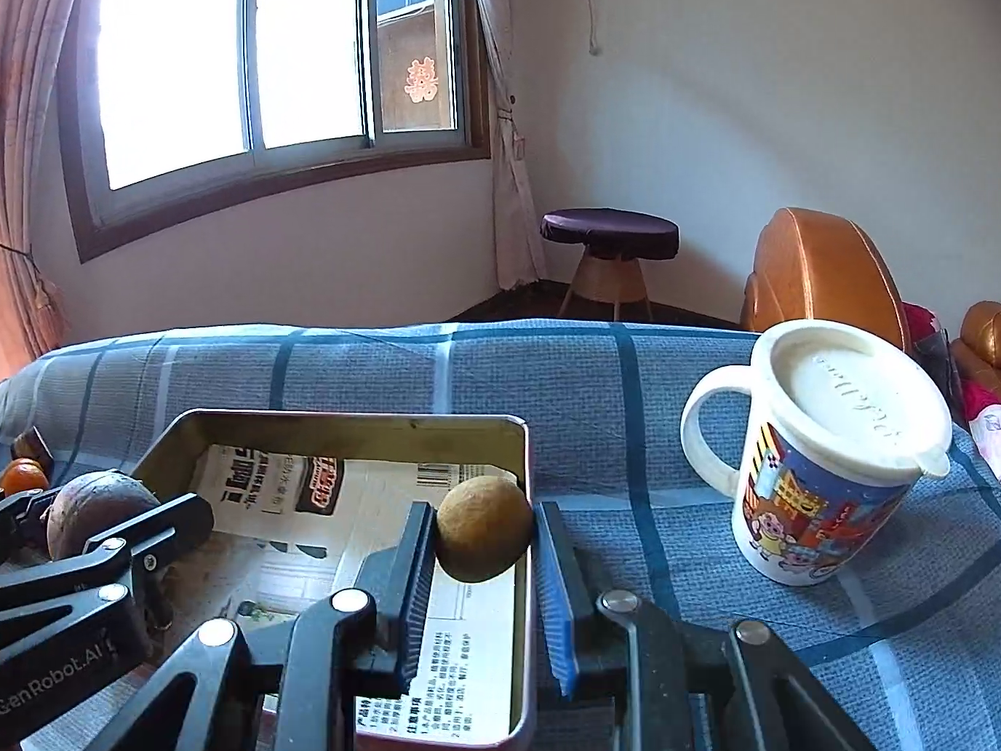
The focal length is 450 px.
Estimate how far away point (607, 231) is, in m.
1.636
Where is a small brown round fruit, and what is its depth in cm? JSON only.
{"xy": [484, 529], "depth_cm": 10.8}
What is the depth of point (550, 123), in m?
2.023
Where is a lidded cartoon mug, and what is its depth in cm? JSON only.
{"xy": [831, 474], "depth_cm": 11.7}
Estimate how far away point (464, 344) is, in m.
0.257
